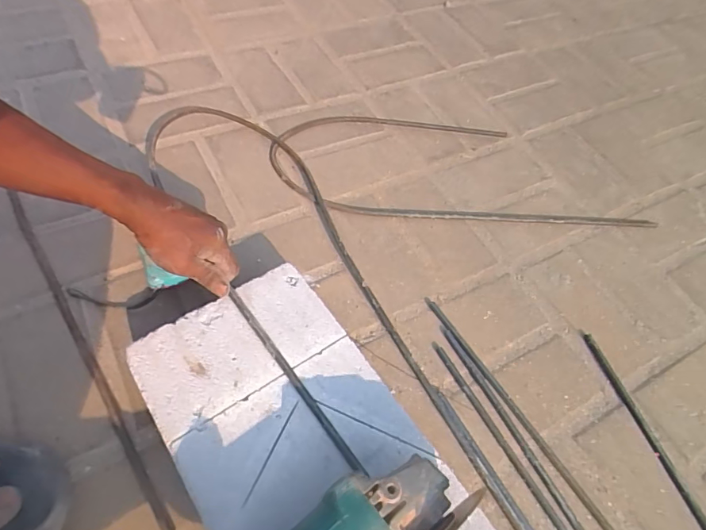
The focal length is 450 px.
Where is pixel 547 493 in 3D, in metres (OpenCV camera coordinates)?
(0.211, 0.247, 0.489)

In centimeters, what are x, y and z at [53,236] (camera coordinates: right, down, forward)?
(-39.4, -3.8, 59.5)

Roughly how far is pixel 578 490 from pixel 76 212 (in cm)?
72.3

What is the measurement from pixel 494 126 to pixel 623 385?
1.528 feet

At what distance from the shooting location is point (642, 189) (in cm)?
74.2

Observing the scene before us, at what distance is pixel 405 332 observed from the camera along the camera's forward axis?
583mm

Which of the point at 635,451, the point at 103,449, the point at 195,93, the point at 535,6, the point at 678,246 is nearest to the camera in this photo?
the point at 103,449

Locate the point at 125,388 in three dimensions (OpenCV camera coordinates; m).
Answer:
(-0.254, 0.138, 0.505)

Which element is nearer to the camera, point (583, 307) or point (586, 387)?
point (586, 387)

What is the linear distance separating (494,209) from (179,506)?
571 millimetres

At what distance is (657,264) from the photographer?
66.7 cm

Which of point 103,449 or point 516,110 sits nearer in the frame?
point 103,449

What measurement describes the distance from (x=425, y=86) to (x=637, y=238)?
17.80 inches

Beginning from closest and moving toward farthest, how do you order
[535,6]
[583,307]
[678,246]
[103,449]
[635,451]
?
1. [103,449]
2. [635,451]
3. [583,307]
4. [678,246]
5. [535,6]

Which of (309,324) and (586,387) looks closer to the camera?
(309,324)

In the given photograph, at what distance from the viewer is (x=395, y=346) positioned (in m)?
0.566

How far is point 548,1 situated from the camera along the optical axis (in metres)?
1.001

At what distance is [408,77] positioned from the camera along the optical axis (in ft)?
2.849

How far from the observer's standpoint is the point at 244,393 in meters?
0.446

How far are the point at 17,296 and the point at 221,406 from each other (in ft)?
1.037

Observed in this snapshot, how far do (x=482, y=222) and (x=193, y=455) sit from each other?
503 millimetres

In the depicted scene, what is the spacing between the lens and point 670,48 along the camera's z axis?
36.94 inches

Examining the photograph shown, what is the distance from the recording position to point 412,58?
0.899 m
